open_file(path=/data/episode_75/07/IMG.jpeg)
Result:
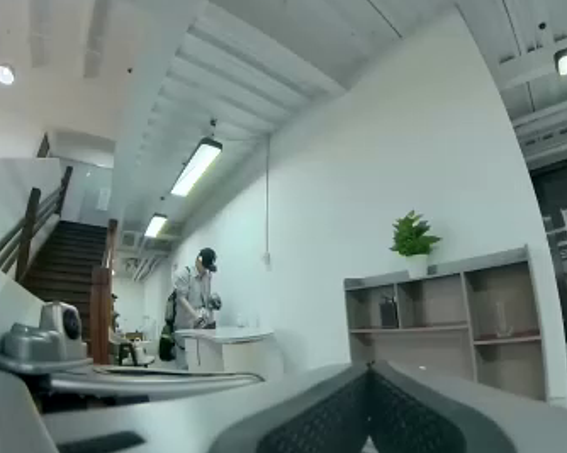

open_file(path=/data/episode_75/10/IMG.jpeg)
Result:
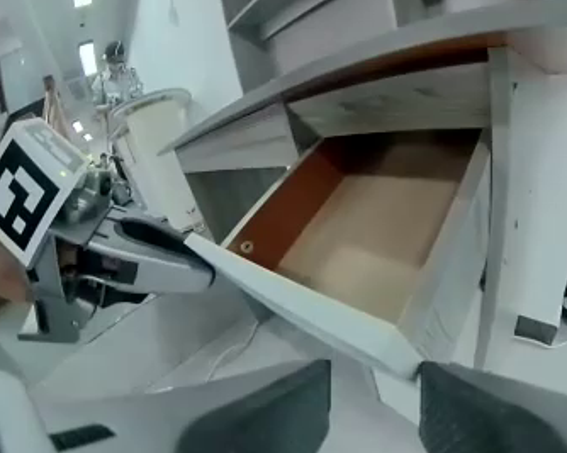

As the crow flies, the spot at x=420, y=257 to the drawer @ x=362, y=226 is seven centimetres.
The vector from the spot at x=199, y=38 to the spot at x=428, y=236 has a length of one hundred sixty-five centimetres.
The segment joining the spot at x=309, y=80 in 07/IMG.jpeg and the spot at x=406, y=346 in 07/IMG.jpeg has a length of one hundred eighty-one centimetres.
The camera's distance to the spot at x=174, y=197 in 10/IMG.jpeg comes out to one hundred forty-five centimetres.
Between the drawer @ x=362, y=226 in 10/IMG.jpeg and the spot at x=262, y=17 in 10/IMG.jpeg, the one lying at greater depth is the spot at x=262, y=17 in 10/IMG.jpeg.
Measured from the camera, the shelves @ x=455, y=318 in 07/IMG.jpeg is eighty-six centimetres away.
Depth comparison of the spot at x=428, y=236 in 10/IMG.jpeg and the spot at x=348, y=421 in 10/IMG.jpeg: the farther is the spot at x=348, y=421 in 10/IMG.jpeg.
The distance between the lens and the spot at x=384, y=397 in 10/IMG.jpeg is forty-nine centimetres.
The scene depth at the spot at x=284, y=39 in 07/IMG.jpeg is one hundred fifty-four centimetres.
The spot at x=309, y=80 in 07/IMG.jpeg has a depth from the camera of one hundred seventy-three centimetres.
